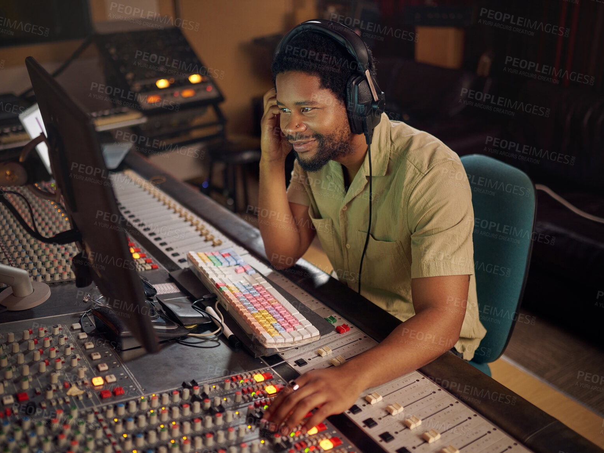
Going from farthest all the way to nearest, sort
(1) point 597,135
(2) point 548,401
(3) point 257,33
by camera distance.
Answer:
(3) point 257,33 > (1) point 597,135 > (2) point 548,401

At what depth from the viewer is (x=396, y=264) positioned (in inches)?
52.2

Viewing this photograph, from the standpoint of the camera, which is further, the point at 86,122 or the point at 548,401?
the point at 548,401

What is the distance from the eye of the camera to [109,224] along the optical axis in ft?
2.39

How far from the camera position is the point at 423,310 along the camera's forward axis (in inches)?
42.7

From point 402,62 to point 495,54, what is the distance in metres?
0.64

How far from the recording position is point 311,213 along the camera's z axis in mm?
1522

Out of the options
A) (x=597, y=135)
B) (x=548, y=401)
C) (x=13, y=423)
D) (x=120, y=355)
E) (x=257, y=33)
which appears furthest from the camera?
(x=257, y=33)

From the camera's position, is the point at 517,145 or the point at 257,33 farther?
the point at 257,33

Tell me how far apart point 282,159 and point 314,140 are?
0.19 meters

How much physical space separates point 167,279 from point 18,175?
17.9 inches

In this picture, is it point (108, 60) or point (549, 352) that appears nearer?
point (549, 352)

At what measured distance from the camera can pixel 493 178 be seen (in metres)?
1.36

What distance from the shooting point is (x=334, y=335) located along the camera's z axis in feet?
3.58

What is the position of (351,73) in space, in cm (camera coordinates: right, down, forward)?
(11, -35, 122)

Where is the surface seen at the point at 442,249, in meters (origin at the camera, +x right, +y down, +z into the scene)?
(0.29, 0.05, 1.11)

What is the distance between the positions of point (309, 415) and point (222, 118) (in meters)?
2.68

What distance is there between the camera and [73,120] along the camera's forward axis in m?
0.73

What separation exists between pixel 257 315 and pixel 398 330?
0.93 ft

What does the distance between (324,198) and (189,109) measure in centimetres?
194

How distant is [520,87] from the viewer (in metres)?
3.61

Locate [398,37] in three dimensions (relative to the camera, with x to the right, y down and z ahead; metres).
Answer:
(0.77, -1.52, 4.32)

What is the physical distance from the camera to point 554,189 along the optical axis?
2.88 m
